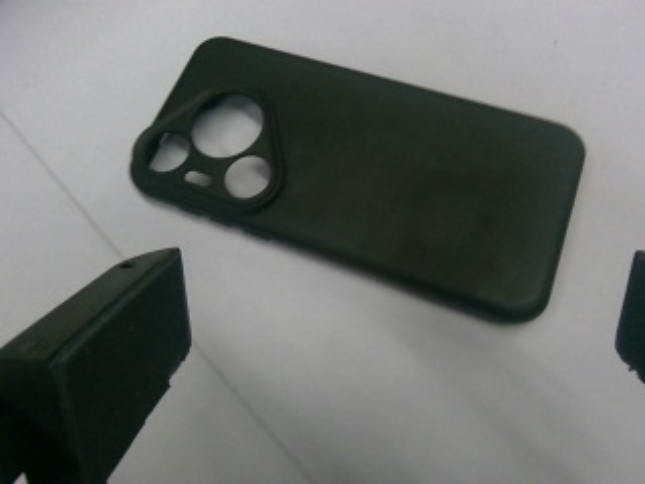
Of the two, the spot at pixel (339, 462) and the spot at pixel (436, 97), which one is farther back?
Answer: spot at pixel (436, 97)
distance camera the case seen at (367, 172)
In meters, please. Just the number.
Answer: 0.163
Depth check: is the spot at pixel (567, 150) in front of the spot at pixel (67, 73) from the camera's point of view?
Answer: yes
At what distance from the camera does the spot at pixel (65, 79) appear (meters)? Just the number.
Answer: 0.212
